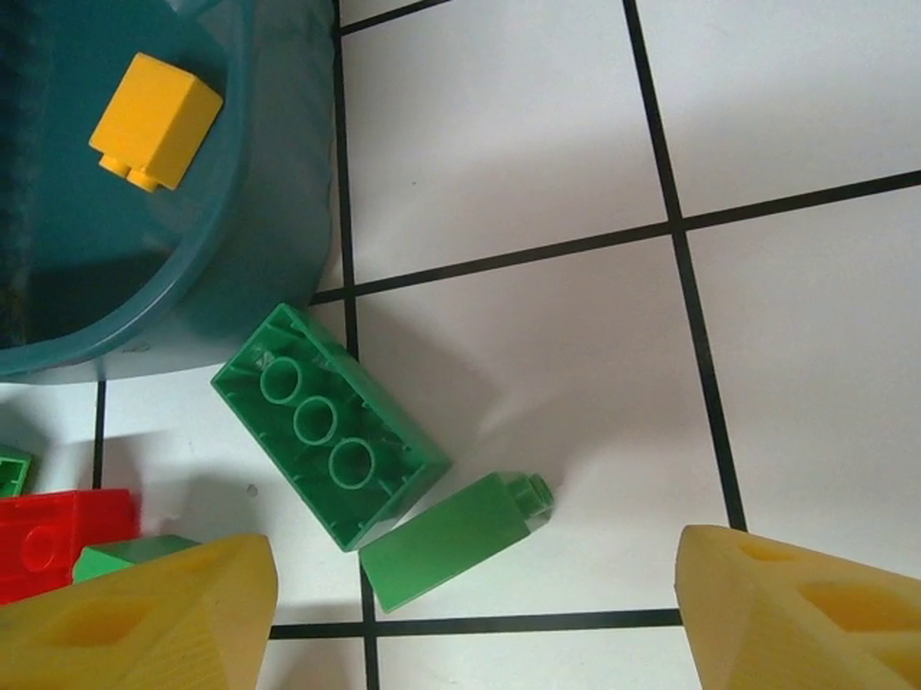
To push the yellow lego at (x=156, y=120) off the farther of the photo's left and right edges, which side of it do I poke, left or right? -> Left
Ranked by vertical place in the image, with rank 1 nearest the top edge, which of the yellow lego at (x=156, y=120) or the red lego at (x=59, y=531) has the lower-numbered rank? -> The yellow lego
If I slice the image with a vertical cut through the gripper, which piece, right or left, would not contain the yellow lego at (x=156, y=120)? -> Right
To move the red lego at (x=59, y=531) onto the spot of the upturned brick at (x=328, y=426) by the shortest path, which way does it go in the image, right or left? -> Right
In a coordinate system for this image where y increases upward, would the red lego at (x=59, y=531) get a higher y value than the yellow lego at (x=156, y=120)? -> No
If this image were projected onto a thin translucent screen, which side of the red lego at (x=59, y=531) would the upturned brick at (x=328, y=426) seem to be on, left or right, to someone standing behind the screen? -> Left
